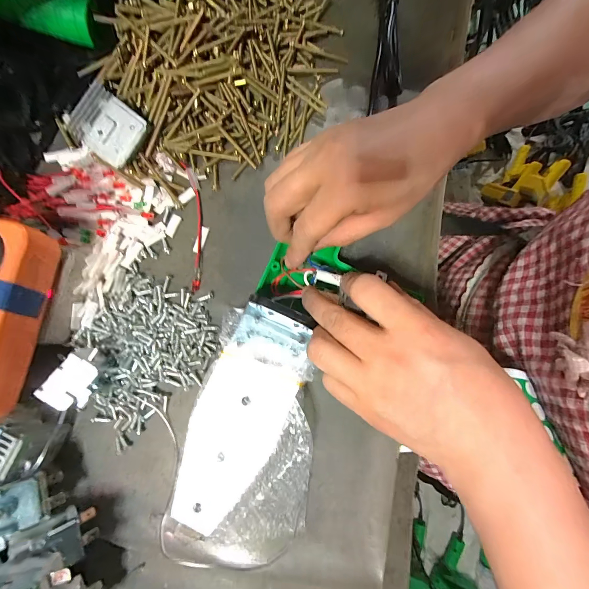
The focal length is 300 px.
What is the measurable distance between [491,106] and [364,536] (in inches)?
11.51

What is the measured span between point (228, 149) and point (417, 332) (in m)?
0.225

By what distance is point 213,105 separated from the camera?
10.17 inches

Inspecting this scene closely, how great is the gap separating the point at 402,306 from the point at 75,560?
0.272 m

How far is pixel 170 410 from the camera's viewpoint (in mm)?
233

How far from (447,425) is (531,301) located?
0.397 feet

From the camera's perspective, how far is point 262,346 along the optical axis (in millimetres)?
212

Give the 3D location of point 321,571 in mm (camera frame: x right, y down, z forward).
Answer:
(19, 193, 208)

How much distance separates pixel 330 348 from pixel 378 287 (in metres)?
0.045

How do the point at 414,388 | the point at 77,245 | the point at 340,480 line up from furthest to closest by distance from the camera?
the point at 77,245, the point at 340,480, the point at 414,388

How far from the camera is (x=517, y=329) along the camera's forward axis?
0.208 meters

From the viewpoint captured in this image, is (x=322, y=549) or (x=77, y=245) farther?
(x=77, y=245)

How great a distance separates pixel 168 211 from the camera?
259 millimetres

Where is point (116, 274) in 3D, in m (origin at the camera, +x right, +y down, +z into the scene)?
(-0.144, -0.017, 0.243)

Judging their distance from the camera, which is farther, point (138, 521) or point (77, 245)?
point (77, 245)

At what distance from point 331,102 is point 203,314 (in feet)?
0.743

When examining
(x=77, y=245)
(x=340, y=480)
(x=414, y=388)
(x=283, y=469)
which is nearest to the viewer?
(x=414, y=388)

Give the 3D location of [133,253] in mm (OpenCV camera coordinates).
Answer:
(-135, -35, 250)

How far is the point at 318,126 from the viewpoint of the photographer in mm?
273

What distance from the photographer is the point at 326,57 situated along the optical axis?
28.0 cm

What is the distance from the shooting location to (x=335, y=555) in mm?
210

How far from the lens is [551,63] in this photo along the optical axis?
0.178m
